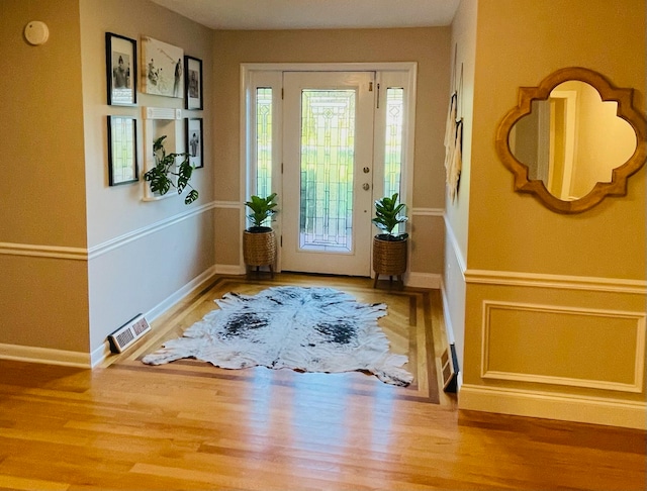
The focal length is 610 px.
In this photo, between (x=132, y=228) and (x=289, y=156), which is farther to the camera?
(x=289, y=156)

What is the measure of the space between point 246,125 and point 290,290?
162 cm

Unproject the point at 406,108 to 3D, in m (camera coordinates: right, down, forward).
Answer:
(0.75, -1.23, 5.53)

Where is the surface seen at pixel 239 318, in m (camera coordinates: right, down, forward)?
(-0.64, 0.55, 4.62)

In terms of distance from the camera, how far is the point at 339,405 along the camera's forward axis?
10.7ft

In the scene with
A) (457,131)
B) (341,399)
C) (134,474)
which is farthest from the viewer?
(457,131)

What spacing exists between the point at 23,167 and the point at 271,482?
7.71 ft

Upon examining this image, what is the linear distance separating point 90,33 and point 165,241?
171 centimetres

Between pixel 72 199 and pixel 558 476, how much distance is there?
115 inches

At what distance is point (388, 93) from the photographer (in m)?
5.55

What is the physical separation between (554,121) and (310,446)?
1.93 metres

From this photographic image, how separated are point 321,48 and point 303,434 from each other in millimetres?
3699

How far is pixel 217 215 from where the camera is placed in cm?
592

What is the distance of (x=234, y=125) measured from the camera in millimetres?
5750

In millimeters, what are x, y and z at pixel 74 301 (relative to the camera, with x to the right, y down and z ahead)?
(-1482, 334, 3646)

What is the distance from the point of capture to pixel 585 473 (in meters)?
2.66

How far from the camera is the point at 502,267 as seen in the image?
10.2 ft

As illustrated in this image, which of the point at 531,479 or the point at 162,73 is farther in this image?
the point at 162,73

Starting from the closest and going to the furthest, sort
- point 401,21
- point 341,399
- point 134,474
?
point 134,474
point 341,399
point 401,21

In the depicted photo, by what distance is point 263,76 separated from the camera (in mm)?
5719

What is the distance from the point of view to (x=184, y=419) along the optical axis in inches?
121

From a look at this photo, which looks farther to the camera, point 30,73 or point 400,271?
point 400,271

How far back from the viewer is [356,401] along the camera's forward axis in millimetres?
3305
